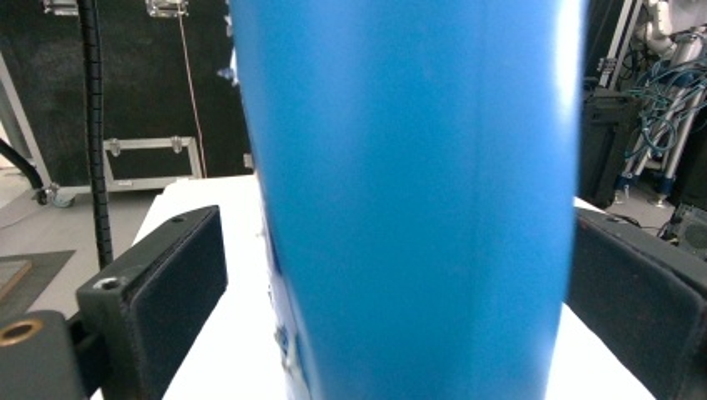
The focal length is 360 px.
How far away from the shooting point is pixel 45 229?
67.34 inches

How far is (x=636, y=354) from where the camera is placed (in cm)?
7.1

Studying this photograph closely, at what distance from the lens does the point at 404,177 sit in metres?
0.06

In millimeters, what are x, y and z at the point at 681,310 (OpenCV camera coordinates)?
(56, 19, 61)

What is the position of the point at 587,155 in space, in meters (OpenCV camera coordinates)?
(1.139, -0.211, 1.747)

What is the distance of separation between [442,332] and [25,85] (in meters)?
2.17

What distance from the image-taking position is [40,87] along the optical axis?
159.6 centimetres

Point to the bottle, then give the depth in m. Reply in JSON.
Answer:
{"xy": [407, 192], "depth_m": 0.065}

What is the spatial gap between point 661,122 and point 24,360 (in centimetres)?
239.3

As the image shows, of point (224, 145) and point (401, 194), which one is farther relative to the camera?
point (224, 145)

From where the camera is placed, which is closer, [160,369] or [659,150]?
[160,369]

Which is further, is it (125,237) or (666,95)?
(666,95)

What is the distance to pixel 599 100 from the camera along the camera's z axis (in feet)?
5.32

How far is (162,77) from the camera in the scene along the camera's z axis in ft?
5.21

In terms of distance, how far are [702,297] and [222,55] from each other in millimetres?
1773

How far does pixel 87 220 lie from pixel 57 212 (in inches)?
9.16

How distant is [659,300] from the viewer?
65mm

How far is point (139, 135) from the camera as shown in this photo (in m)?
1.68
